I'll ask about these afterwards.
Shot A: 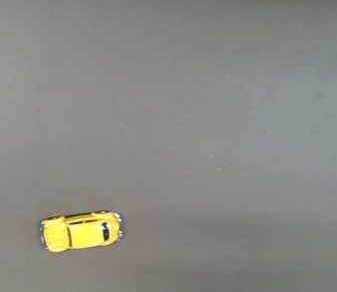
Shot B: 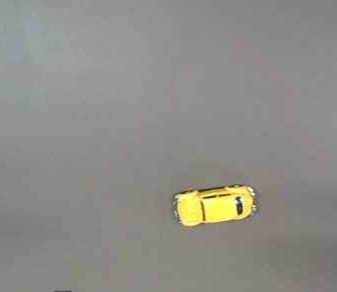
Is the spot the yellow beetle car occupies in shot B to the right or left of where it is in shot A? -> right
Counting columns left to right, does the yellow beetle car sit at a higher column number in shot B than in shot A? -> yes
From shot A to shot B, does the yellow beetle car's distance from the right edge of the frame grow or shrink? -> shrink
